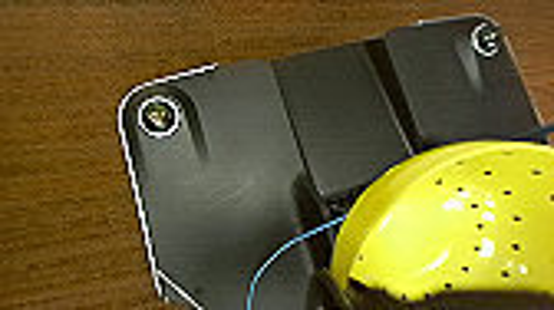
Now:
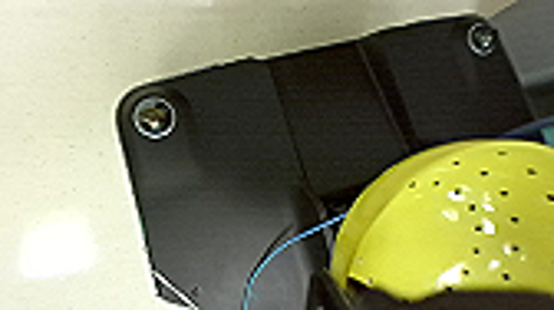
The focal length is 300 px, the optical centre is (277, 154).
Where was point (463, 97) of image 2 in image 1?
[467, 97]
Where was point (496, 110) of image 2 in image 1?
[500, 111]
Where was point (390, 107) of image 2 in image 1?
[394, 107]
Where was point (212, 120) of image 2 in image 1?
[216, 119]
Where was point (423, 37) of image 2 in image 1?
[427, 38]
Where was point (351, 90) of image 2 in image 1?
[354, 90]
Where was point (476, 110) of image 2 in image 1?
[480, 111]
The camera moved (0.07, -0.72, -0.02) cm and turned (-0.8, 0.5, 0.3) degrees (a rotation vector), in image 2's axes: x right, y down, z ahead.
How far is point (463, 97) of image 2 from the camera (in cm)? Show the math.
Same point in image 1: (467, 97)
Lens distortion: small
Without the rotation = (467, 97) rotated by (0.8, -0.5, -0.3) degrees = (464, 92)
Disparity in y = 92 - 97 = -5 px, too small to triangulate
Depth by eye: about 49.2 cm
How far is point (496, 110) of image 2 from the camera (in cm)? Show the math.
Same point in image 1: (500, 111)
Lens distortion: small
Without the rotation = (500, 111) rotated by (0.8, -0.5, -0.3) degrees = (496, 106)
Disparity in y = 106 - 110 = -4 px, too small to triangulate
Depth by eye: about 49.8 cm
